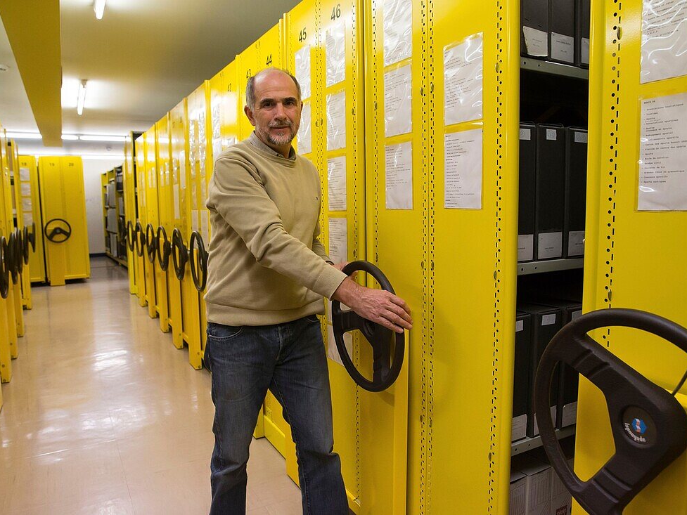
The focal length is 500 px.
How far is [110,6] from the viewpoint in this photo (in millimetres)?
4797

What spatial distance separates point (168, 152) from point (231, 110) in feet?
6.35

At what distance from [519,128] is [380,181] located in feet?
1.95

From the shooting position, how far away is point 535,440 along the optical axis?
5.14 feet

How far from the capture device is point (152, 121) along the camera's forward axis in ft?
37.5

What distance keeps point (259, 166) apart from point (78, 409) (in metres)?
2.83

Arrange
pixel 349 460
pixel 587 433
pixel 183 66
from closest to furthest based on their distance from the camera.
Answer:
pixel 587 433 < pixel 349 460 < pixel 183 66

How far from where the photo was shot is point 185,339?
4.78 metres

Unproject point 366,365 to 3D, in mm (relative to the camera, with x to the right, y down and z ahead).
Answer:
(85, 412, 1913)

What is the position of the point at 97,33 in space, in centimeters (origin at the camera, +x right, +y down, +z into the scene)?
(-270, -246, 550)

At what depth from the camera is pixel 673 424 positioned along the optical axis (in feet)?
2.82

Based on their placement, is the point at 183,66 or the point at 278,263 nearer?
the point at 278,263

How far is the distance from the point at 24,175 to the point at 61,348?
498 centimetres

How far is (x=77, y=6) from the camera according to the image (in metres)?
4.73

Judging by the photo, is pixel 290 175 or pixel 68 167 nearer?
pixel 290 175

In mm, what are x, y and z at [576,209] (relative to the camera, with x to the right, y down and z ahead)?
(749, -154, 1628)

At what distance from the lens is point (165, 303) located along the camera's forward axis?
17.9 feet

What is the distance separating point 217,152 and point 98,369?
2.29 metres

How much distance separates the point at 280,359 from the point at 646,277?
117 centimetres

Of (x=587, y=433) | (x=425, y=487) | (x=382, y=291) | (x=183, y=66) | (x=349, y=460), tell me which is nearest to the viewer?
(x=587, y=433)

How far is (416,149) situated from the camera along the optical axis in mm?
1628

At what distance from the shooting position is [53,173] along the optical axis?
29.9 feet

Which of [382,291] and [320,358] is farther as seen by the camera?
[320,358]
